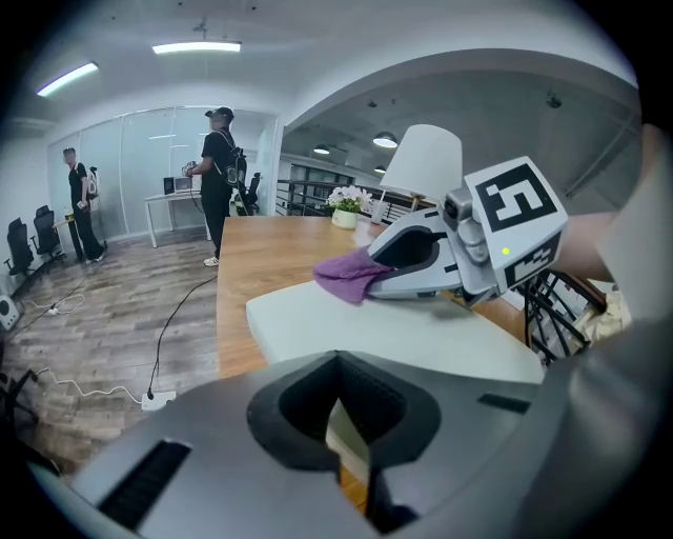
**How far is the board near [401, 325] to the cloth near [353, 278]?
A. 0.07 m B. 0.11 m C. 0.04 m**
A

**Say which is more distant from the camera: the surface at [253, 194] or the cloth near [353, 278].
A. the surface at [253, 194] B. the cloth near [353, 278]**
A

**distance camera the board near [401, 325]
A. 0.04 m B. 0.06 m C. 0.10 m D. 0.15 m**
D

